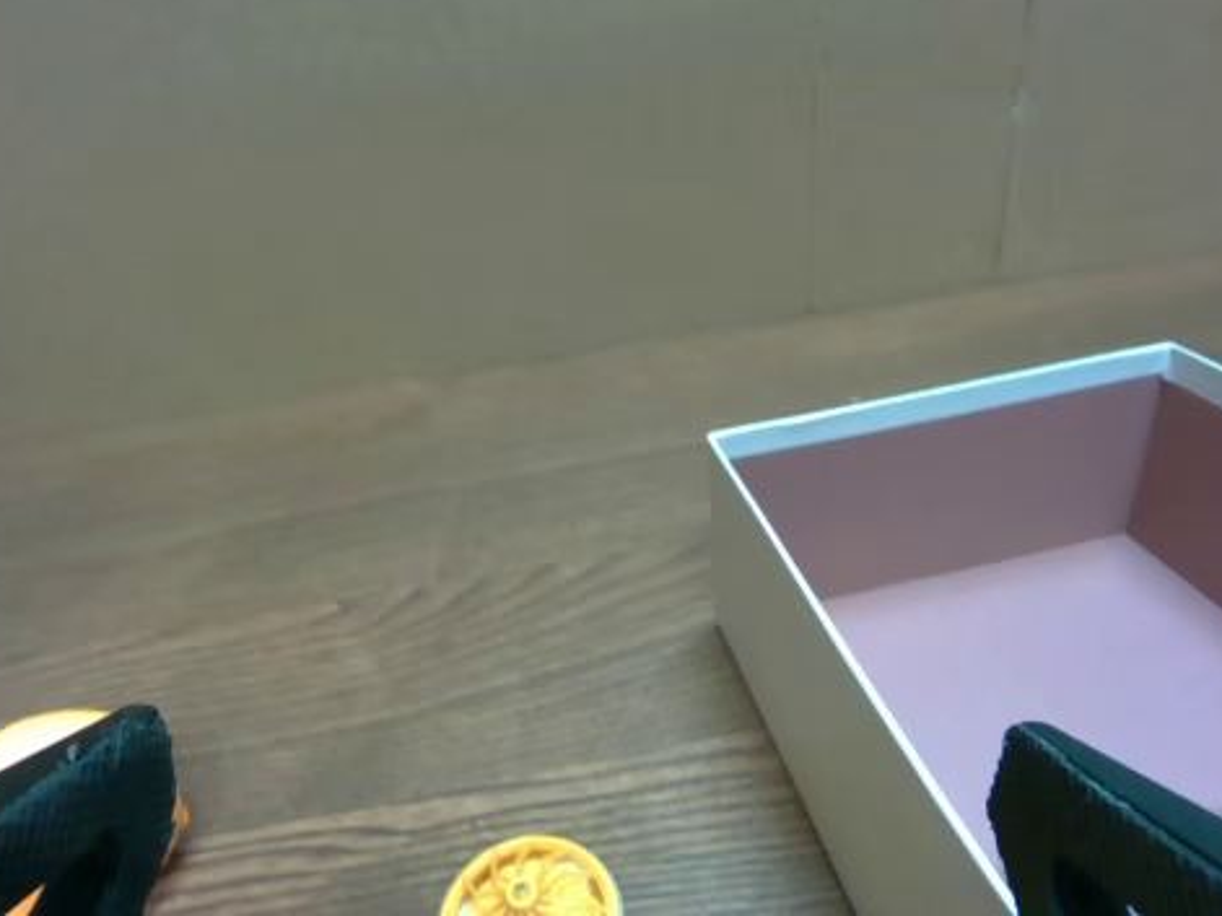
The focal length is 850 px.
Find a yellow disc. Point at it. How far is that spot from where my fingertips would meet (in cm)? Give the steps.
Where the fingertips would meet: at (580, 750), depth ~ 9.5 cm
Yellow disc: at (538, 875), depth ~ 23.9 cm
Forward = object depth - fingertip depth = 23.9 - 9.5 = 14.4 cm
Right of the fingertips ~ -1.4 cm
Down from the fingertips ~ 8.7 cm
Total distance = sqrt(forward**2 + right**2 + down**2) = sqrt(14.4**2 + (-1.4)**2 + 8.7**2) = 16.9 cm
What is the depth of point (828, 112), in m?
0.554
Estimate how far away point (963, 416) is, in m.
0.318
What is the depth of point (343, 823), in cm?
29.0
